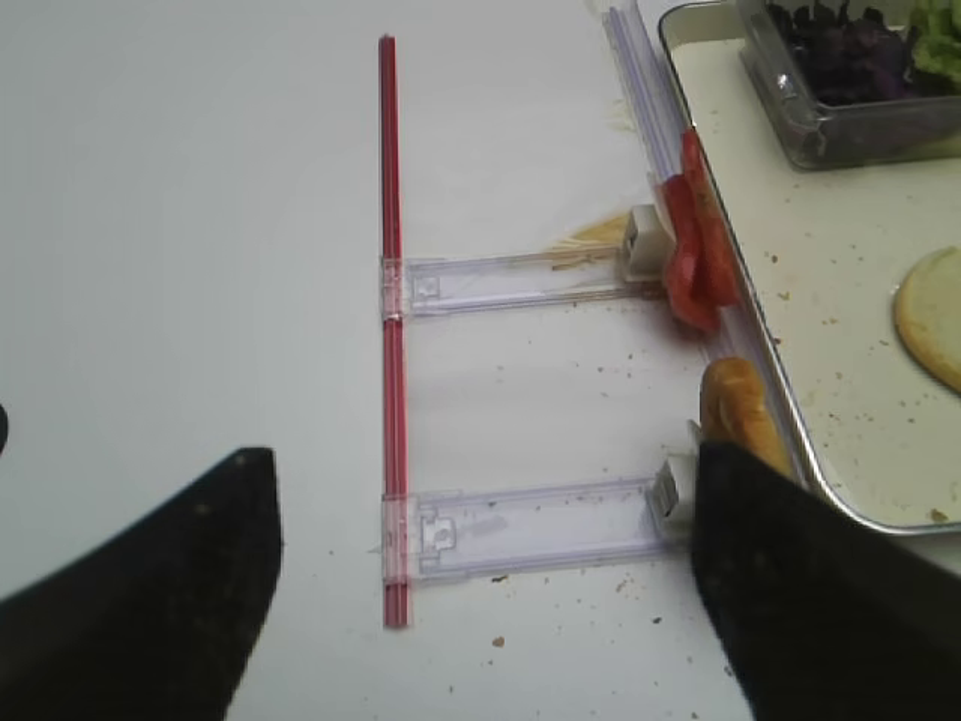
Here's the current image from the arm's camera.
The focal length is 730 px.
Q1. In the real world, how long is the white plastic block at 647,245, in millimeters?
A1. At full length, the white plastic block at 647,245 measures close to 40 millimetres.

